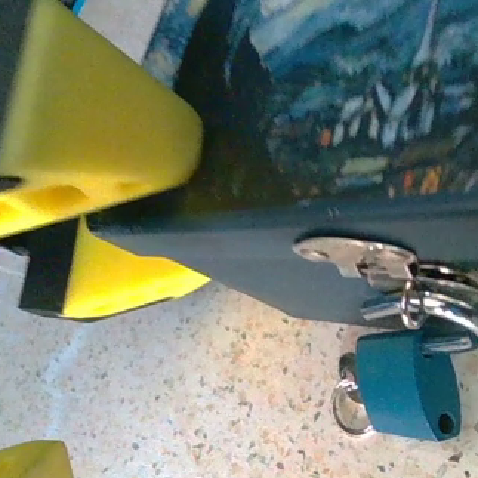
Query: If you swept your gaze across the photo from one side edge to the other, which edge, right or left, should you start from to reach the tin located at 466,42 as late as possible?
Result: left
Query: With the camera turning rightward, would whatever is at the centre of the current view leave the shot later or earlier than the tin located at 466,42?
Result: earlier
